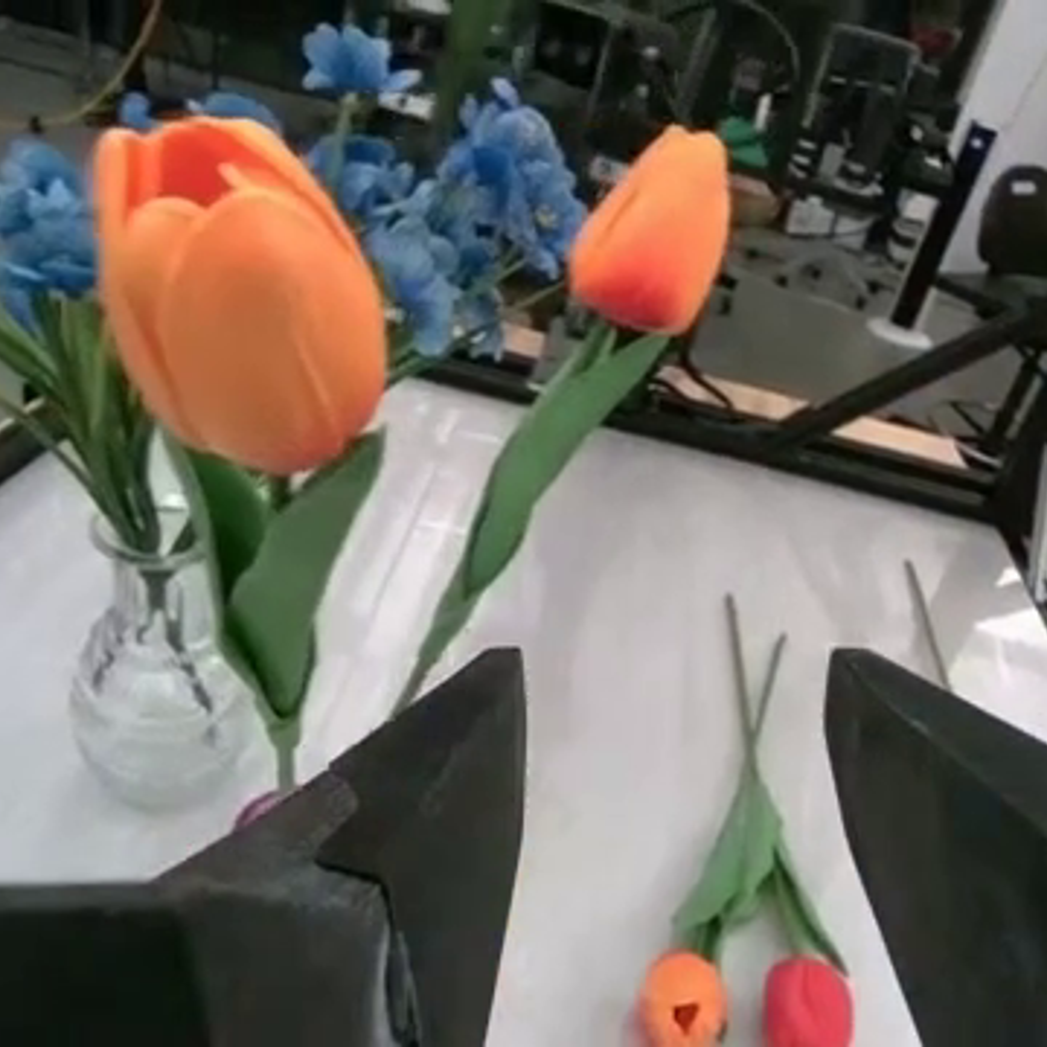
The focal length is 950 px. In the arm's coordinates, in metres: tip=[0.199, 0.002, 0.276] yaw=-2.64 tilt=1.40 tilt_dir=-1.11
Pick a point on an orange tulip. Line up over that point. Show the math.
Orange tulip: at (237, 280)
Spot straight below the gripper: below the image
Offset right in the image ≈ -0.058 m
Offset up in the image ≈ 0.017 m
Image right, in the arm's axes = (cos(yaw), sin(yaw)) = (cos(-2.64), sin(-2.64)) = (-0.877, -0.481)
Image up, in the arm's axes = (-sin(yaw), cos(yaw)) = (0.481, -0.877)
Move = offset right * image right + offset up * image up = -0.058 * (-0.877, -0.481) + 0.017 * (0.481, -0.877) = (0.059, 0.013) m
Target = tip + move = (0.199, 0.002) + (0.059, 0.013) = (0.258, 0.015) m
Length of the move = sqrt(0.059^2 + 0.013^2) = 0.060 m
Lined up already (within 0.02 m)? 0.060 >= 0.02, so no
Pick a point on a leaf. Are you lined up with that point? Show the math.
Leaf: at (274, 597)
Spot straight below the gripper: below the image
Offset right in the image ≈ -0.058 m
Offset up in the image ≈ 0.050 m
Image right, in the arm's axes = (cos(yaw), sin(yaw)) = (cos(-2.64), sin(-2.64)) = (-0.877, -0.481)
Image up, in the arm's axes = (-sin(yaw), cos(yaw)) = (0.481, -0.877)
Move = offset right * image right + offset up * image up = -0.058 * (-0.877, -0.481) + 0.050 * (0.481, -0.877) = (0.075, -0.016) m
Target = tip + move = (0.199, 0.002) + (0.075, -0.016) = (0.274, -0.014) m
Length of the move = sqrt(0.075^2 + (-0.016)^2) = 0.077 m
Lined up (within 0.02 m)? 0.077 >= 0.02, so no
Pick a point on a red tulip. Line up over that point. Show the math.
Red tulip: at (804, 990)
Spot straight below the gripper: below the image
Offset right in the image ≈ 0.144 m
Offset up in the image ≈ 0.153 m
Image right, in the arm's axes = (cos(yaw), sin(yaw)) = (cos(-2.64), sin(-2.64)) = (-0.877, -0.481)
Image up, in the arm's axes = (-sin(yaw), cos(yaw)) = (0.481, -0.877)
Move = offset right * image right + offset up * image up = 0.144 * (-0.877, -0.481) + 0.153 * (0.481, -0.877) = (-0.053, -0.203) m
Target = tip + move = (0.199, 0.002) + (-0.053, -0.203) = (0.146, -0.201) m
Length of the move = sqrt((-0.053)^2 + (-0.203)^2) = 0.210 m
Lined up already (within 0.02 m)? 0.210 >= 0.02, so no
